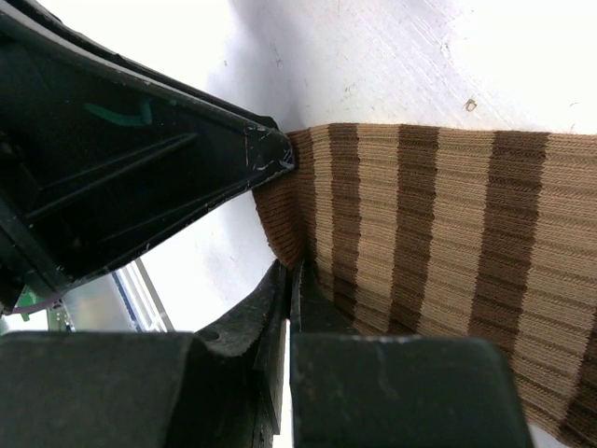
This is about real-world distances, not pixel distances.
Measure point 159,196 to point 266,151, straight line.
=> 3.7 centimetres
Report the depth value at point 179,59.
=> 18.8 centimetres
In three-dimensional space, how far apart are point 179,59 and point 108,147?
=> 10.7 centimetres
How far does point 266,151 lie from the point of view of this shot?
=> 12.2 centimetres
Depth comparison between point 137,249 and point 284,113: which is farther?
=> point 284,113
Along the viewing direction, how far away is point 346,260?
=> 12.8 centimetres
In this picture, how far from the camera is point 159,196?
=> 11.3 centimetres
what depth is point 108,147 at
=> 10.2 centimetres
